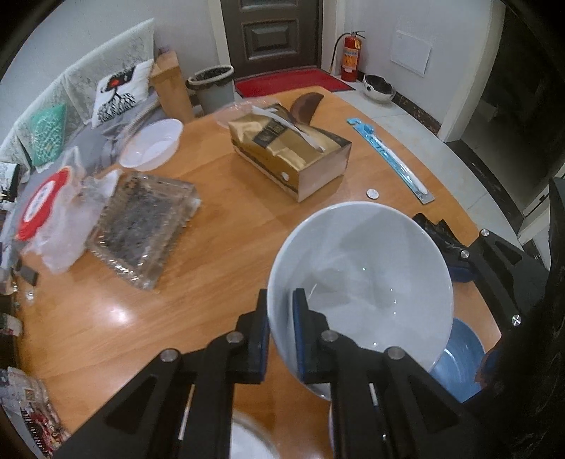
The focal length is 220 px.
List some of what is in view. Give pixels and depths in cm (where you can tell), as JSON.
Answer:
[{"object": "packaged toothbrush", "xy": [392, 159], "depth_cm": 33.0}, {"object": "coin", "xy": [373, 193], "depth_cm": 29.7}, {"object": "white plastic bowl", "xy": [152, 143], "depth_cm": 38.1}, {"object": "gold tissue box", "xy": [293, 152], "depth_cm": 24.6}, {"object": "glass tray", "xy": [141, 226]}, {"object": "wooden table", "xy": [219, 226], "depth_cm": 28.4}]

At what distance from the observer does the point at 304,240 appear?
0.131m

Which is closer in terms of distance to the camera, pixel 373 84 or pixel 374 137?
pixel 374 137

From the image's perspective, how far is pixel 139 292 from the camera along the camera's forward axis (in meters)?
0.243

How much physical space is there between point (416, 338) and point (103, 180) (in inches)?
21.15

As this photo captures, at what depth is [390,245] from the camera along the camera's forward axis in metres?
0.143

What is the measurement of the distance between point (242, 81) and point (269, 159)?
1799mm

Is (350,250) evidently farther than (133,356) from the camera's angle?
No

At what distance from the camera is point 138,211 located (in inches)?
11.55

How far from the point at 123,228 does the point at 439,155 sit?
1.563m

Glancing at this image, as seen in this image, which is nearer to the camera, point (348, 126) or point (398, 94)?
point (348, 126)

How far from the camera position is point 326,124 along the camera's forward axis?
382mm

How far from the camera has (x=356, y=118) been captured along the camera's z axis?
390 mm

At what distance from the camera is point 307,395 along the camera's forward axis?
18.4cm

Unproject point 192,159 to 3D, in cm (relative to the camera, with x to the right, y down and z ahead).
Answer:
(-16.1, -14.3, 35.1)

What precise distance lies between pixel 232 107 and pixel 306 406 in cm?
55.1

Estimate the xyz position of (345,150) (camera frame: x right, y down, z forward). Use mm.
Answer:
(87, -119, 268)

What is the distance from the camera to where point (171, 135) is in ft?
1.226
